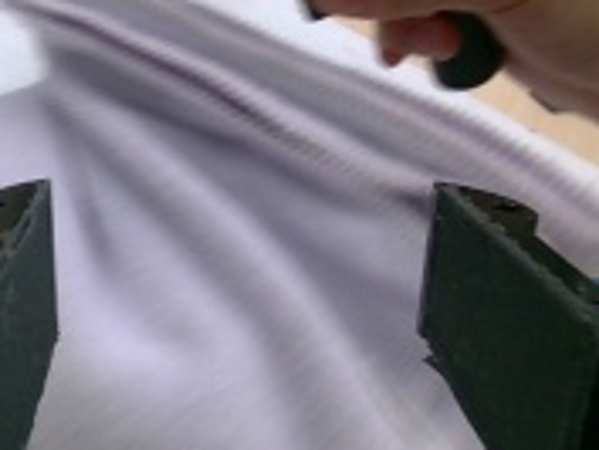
[request] Estimate depth: pixel (597, 65). Measure in cm. Round it.
[reply] Around 22 centimetres.
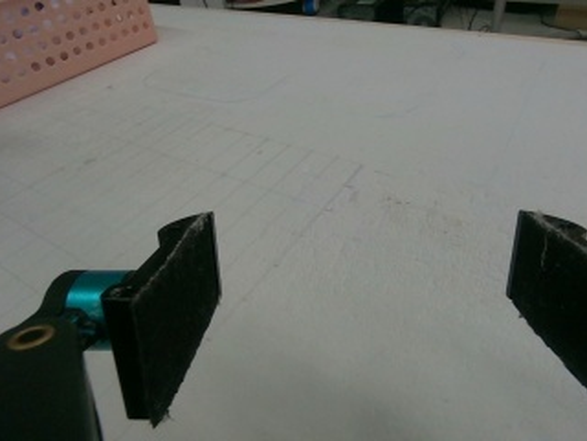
[request] Estimate depth: pixel (11, 316). Measure in cm. Round it.
[reply] Around 20 centimetres.
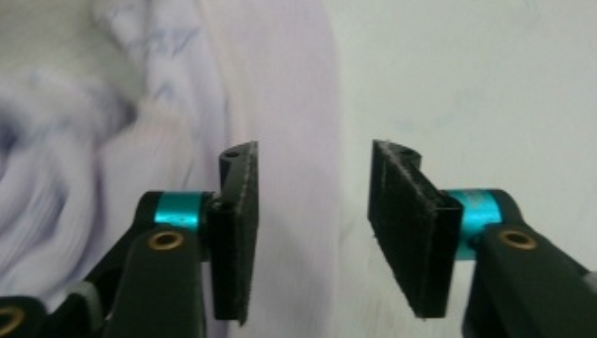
[request] Estimate depth: pixel (532, 232). Measure in cm. Round it.
[reply] Around 7 centimetres.
